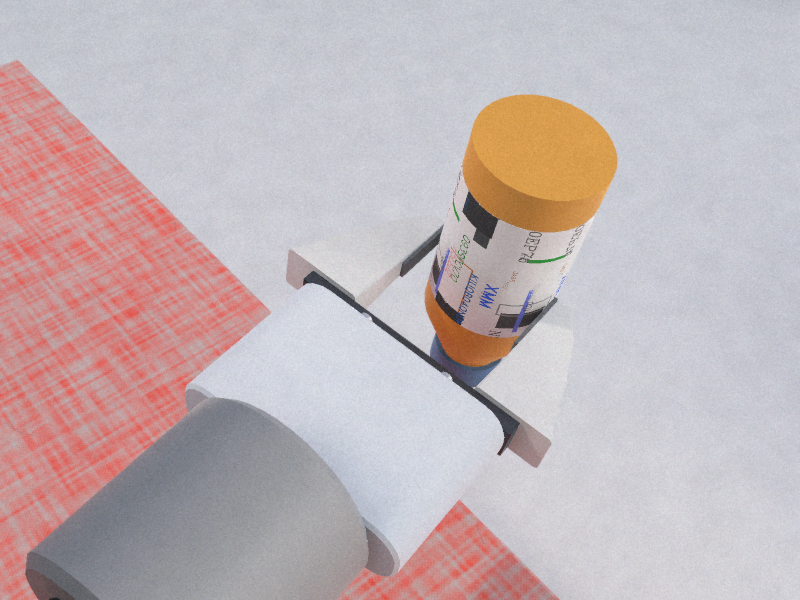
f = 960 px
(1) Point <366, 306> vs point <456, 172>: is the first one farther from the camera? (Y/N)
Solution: N
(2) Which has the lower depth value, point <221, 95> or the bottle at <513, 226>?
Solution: the bottle at <513, 226>
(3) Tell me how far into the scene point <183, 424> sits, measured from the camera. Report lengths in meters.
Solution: about 0.275 meters
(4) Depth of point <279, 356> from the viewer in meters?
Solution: about 0.304 meters
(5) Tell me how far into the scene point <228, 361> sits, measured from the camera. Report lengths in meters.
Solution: about 0.301 meters
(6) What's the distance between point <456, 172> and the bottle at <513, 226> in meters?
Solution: about 1.581 meters
